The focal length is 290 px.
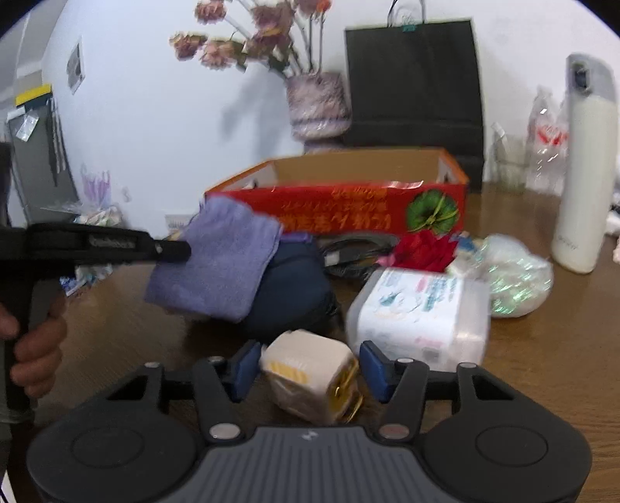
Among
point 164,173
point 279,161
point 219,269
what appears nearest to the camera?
point 219,269

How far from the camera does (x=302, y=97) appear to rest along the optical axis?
0.49 m

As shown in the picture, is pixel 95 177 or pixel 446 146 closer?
pixel 446 146

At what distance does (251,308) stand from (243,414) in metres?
0.07

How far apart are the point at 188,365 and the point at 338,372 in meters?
0.14

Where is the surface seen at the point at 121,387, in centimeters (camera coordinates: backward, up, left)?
(-6.8, -3.2, 5.6)

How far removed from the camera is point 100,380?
18.9 centimetres

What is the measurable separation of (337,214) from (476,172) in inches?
11.62

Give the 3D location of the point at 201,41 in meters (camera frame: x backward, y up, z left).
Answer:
(-0.448, 0.534, 0.245)

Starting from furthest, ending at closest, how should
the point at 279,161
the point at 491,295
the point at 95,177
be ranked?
the point at 95,177 → the point at 279,161 → the point at 491,295

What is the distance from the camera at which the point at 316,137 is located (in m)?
0.53

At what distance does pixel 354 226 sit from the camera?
323 millimetres

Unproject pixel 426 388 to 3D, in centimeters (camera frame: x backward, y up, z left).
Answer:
(-7.8, -3.3, -3.5)

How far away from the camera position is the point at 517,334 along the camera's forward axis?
172mm

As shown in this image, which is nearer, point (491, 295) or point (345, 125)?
point (491, 295)

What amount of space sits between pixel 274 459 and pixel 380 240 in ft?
0.89

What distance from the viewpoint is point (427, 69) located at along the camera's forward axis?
14.43 inches

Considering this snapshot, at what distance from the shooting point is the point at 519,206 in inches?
14.51

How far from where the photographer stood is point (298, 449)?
0.165ft

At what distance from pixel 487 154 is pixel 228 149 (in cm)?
73.2

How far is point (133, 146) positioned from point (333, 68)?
1068mm

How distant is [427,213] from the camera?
0.29 meters
